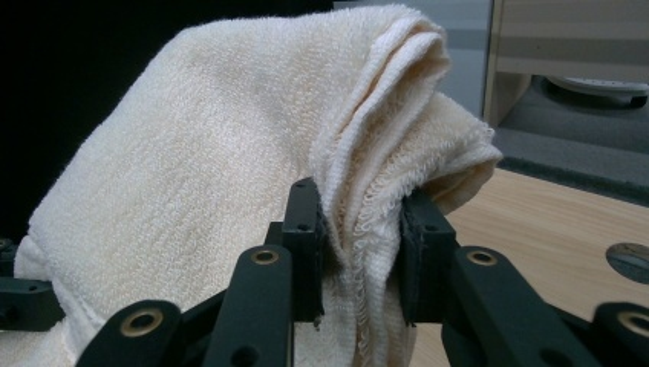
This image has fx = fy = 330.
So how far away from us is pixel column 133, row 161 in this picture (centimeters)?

11.1

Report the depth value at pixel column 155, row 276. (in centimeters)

9.9

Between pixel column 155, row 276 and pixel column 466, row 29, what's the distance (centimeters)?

142.7

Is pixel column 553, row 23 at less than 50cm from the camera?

No.

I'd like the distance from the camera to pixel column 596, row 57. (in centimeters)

107.9

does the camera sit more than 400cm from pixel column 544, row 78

No.

